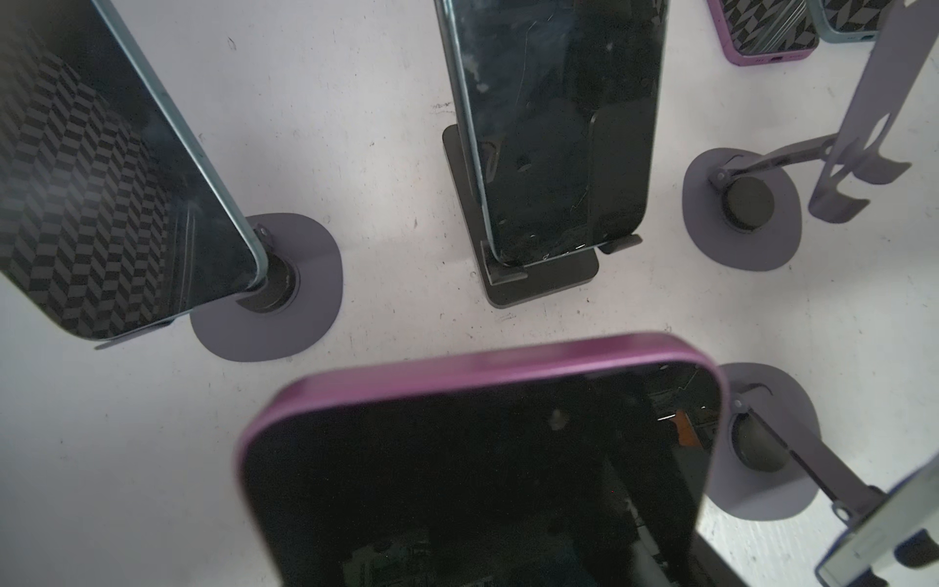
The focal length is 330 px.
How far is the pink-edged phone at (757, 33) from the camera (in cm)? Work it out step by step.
Physical size: about 7.6 cm
Edges: (718, 33), (816, 33)
Size in the image = 816 - 718 = 98 px
Depth = focal length * physical size / size in the image = 330 * 7.6 / 98 = 25.6 cm
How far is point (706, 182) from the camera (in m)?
0.226
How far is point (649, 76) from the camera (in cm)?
12.3
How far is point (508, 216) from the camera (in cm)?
13.7
